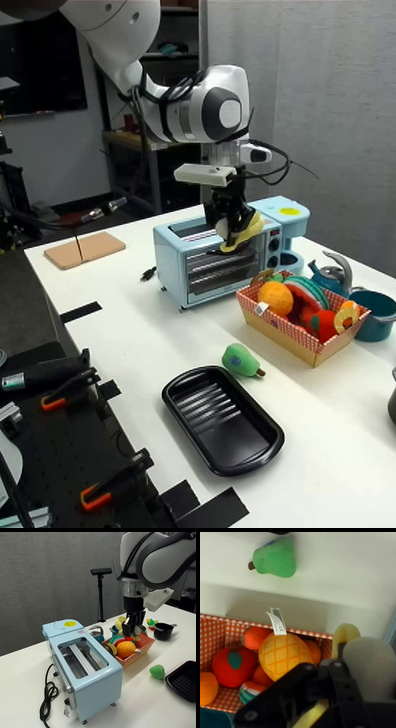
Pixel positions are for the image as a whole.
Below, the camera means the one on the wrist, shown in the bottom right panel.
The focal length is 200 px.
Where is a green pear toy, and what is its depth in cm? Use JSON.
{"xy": [277, 558], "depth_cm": 33.6}
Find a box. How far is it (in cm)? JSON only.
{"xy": [205, 633], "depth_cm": 38.3}
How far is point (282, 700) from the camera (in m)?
0.10
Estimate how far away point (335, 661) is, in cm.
13.1
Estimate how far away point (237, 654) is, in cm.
38.8
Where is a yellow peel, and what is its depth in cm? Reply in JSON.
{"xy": [348, 631], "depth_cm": 17.8}
